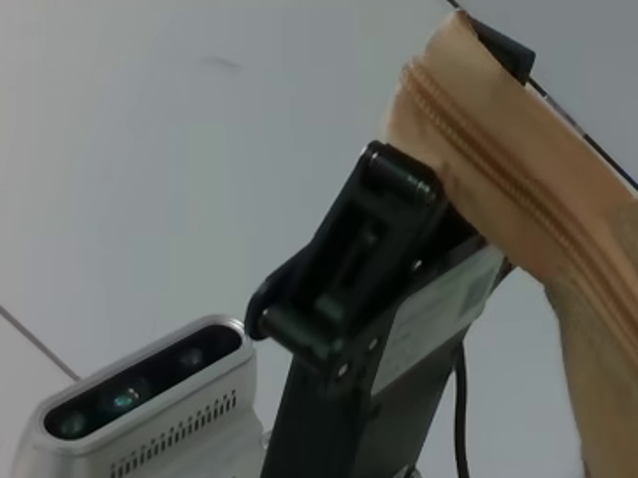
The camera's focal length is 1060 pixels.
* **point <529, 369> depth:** 31.5 inches
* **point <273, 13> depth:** 30.1 inches
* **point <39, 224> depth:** 29.9 inches
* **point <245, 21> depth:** 30.0 inches
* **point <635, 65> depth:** 26.2 inches
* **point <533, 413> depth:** 31.5 inches
